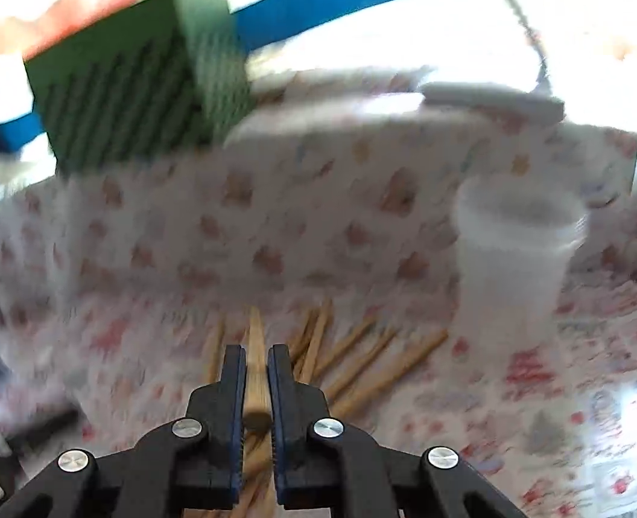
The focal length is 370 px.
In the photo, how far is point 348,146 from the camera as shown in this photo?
274 mm

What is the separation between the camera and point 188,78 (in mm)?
232

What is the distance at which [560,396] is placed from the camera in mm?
197

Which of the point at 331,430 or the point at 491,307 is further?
the point at 491,307

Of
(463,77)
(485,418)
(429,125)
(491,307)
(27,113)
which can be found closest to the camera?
(485,418)

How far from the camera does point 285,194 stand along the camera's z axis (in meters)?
0.302

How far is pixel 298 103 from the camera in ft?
1.185

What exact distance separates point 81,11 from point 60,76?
11.4 cm

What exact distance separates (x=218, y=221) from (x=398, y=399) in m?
0.213

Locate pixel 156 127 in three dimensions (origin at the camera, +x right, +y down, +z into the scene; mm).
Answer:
(-123, -104, 256)

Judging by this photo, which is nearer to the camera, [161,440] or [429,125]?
[161,440]

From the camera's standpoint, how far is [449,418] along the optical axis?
8.06 inches

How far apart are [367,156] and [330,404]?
18.1 centimetres

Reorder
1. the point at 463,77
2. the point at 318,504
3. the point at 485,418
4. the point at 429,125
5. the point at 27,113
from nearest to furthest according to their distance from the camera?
the point at 318,504 → the point at 485,418 → the point at 429,125 → the point at 463,77 → the point at 27,113

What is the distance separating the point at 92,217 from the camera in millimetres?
333

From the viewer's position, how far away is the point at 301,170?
0.290 meters

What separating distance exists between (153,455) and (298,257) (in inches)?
10.79

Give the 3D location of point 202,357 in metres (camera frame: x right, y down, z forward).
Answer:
(-0.090, 0.078, 0.275)

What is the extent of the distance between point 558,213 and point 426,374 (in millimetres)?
149

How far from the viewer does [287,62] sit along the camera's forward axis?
348 millimetres

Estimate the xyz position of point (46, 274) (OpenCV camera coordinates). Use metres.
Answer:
(-0.356, 0.022, 0.393)

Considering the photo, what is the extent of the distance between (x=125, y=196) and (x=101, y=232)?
6.1cm

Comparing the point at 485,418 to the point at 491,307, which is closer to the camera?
the point at 485,418
